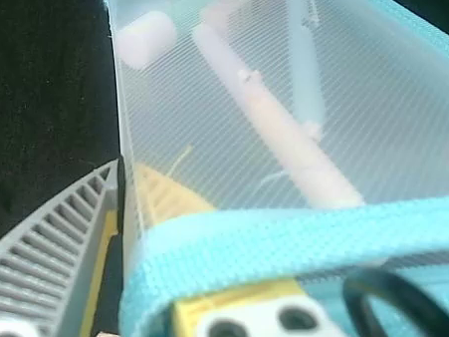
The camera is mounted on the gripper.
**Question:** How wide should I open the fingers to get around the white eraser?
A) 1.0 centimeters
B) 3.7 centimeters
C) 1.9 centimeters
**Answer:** B) 3.7 centimeters

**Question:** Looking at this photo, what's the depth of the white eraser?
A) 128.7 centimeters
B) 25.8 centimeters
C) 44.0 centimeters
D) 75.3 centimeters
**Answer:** B) 25.8 centimeters

